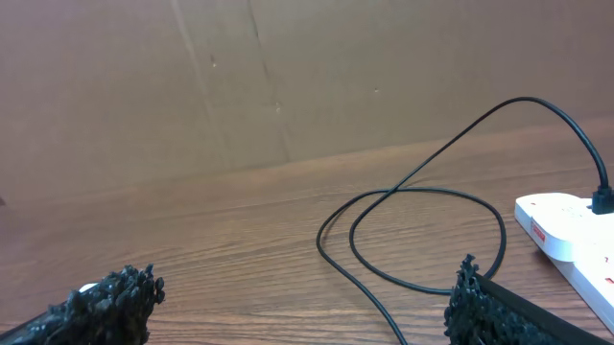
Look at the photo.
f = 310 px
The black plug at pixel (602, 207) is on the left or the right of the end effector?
right
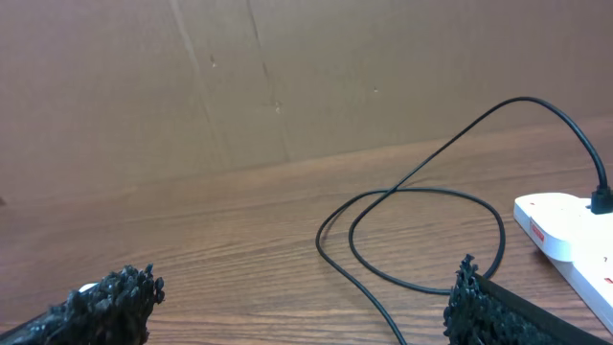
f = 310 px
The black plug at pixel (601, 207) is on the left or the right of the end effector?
right
